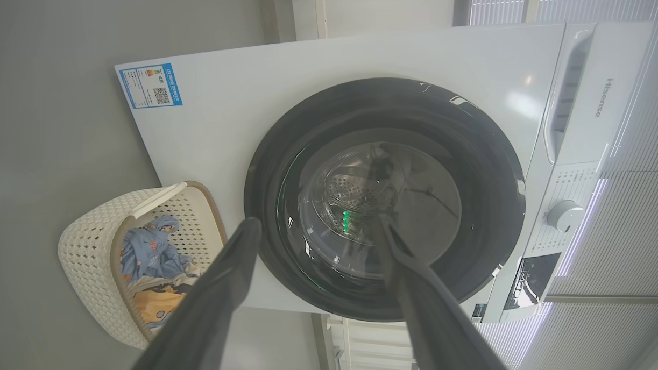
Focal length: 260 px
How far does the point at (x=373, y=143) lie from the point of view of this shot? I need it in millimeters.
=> Roughly 434 millimeters.
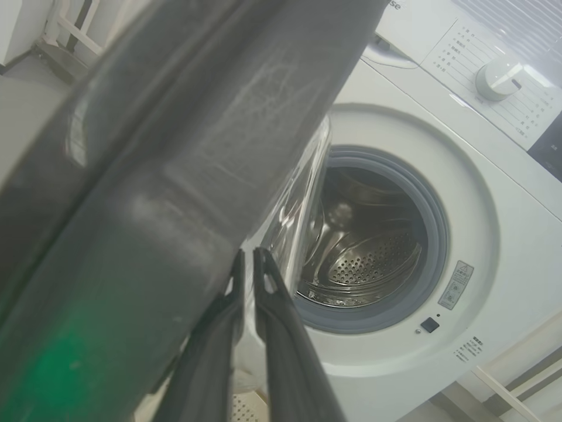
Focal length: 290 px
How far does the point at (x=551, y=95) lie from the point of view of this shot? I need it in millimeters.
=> Roughly 389 millimeters.
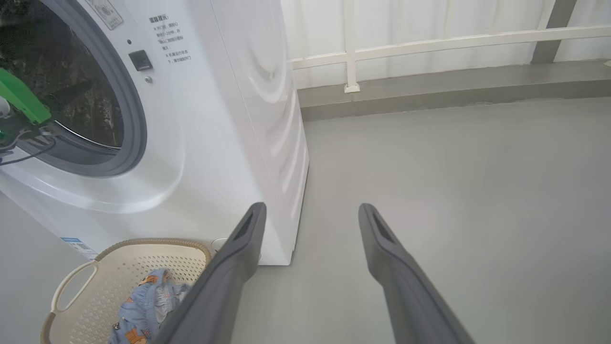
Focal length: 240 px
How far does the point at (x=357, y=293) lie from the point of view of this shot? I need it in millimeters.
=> Roughly 451 millimeters.
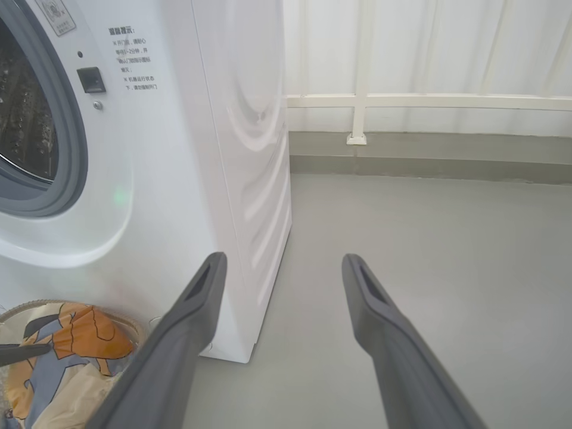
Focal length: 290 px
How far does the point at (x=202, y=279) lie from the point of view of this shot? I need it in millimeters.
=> Roughly 89 millimeters.
